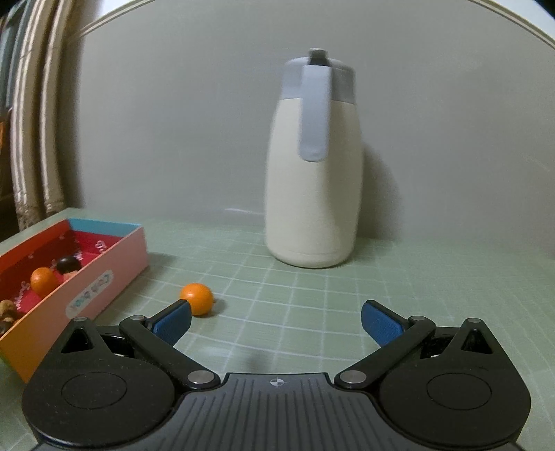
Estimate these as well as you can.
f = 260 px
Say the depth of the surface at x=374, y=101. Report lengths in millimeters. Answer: 374 mm, roughly.
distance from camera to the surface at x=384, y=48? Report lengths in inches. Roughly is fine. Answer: 13 in or so.
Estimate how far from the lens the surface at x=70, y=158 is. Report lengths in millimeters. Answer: The surface at x=70, y=158 sits about 559 mm away.
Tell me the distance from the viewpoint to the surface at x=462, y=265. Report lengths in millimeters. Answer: About 344 mm from the camera.
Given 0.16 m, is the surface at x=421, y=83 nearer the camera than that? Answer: Nope.
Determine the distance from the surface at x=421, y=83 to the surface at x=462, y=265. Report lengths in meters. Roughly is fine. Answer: Roughly 0.32 m.
